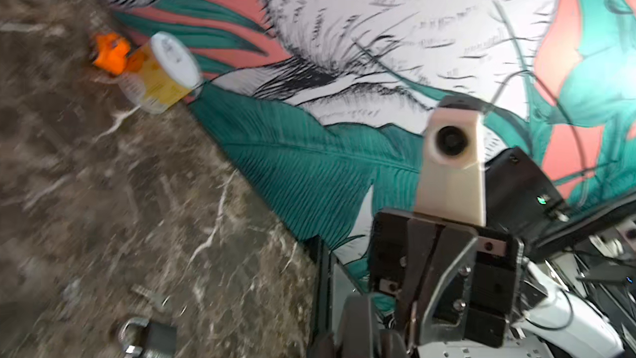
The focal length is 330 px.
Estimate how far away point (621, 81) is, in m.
0.611
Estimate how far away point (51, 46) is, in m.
0.353
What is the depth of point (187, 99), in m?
0.596
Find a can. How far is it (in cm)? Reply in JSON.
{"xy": [159, 77], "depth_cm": 41.1}
